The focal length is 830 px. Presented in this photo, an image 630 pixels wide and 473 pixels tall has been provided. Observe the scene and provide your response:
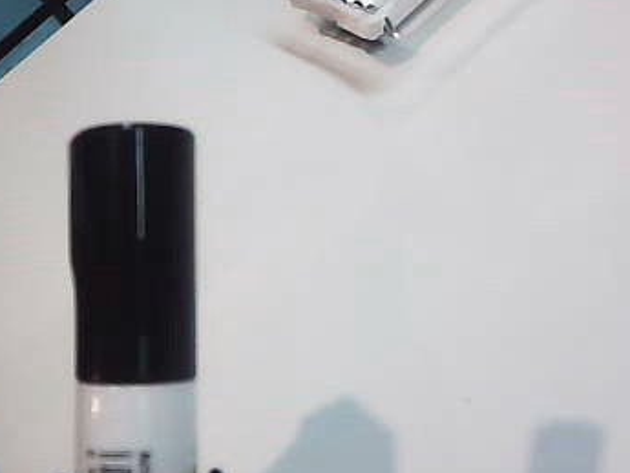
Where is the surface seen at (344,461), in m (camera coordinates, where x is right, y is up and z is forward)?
(0.008, -0.068, 0.260)

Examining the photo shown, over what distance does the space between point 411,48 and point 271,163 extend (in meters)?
0.085

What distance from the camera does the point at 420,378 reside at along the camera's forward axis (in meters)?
0.267

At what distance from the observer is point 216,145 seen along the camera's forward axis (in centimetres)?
42.9

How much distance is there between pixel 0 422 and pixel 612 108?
10.82 inches

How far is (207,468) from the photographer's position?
28.5 cm

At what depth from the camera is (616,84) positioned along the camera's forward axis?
309 mm

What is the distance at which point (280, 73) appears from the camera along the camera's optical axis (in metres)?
0.442

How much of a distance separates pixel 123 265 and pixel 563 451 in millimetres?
166

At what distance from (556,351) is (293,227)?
0.131 meters

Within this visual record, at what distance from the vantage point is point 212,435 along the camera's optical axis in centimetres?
29.3

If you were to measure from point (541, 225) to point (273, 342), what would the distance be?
10.2cm

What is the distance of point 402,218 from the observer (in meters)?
0.319

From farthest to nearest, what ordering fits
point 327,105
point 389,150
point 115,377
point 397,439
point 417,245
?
point 327,105 → point 389,150 → point 417,245 → point 397,439 → point 115,377

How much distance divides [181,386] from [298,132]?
11.91 inches

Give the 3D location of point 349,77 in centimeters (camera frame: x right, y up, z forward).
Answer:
(1.7, 7.7, 40.3)

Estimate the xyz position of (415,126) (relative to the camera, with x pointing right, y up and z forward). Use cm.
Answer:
(4.2, 4.6, 35.2)

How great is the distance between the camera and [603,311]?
0.251 m

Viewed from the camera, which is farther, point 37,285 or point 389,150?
point 37,285

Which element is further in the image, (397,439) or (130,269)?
(397,439)

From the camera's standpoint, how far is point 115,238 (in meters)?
0.098

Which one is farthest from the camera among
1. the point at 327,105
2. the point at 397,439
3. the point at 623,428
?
the point at 327,105

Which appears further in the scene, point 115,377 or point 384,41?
point 384,41
